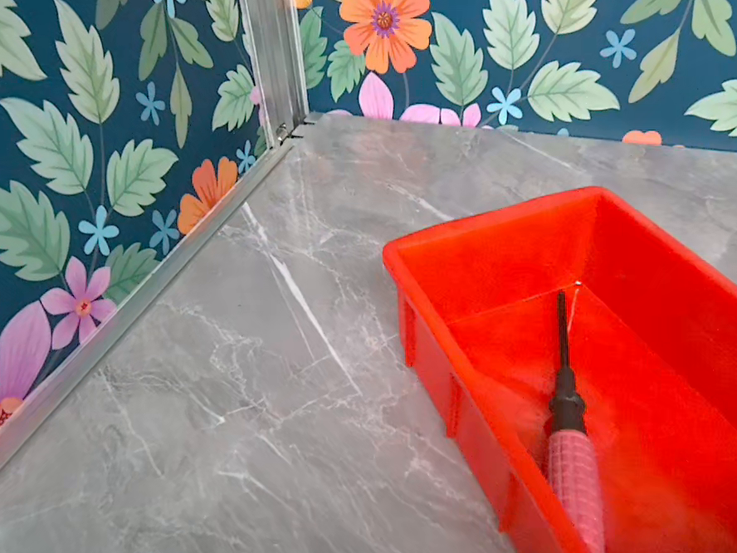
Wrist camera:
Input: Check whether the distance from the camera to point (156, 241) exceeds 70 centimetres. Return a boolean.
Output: false
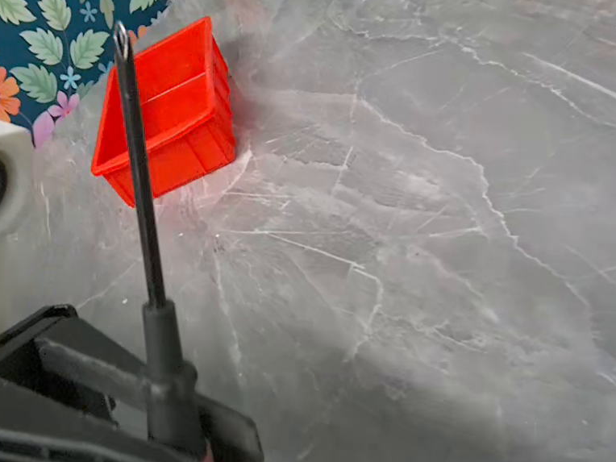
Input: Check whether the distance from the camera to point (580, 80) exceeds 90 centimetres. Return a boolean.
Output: false
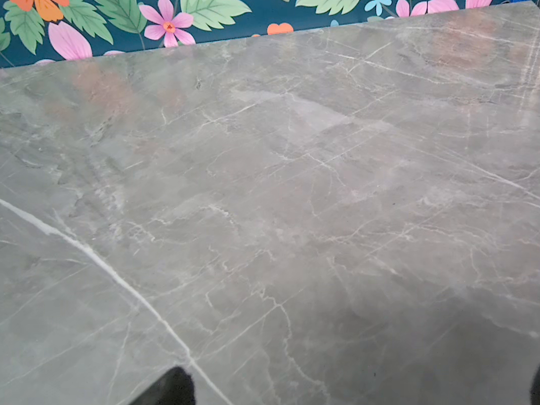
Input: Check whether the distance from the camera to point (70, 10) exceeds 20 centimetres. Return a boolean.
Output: true
